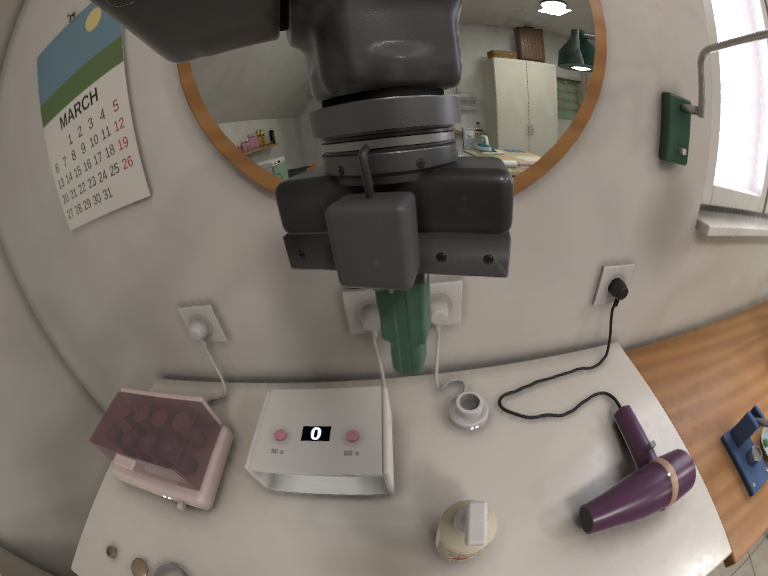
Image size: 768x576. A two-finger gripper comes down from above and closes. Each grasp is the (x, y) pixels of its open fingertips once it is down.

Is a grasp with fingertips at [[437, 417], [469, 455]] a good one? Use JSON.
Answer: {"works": false, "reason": "misses"}

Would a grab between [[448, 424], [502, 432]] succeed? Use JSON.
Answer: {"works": false, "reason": "slips"}

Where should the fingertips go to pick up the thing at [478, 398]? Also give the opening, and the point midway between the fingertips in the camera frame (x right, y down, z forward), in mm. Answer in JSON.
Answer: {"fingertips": [[441, 410], [493, 417]], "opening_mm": 87, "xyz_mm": [134, 203, 445]}

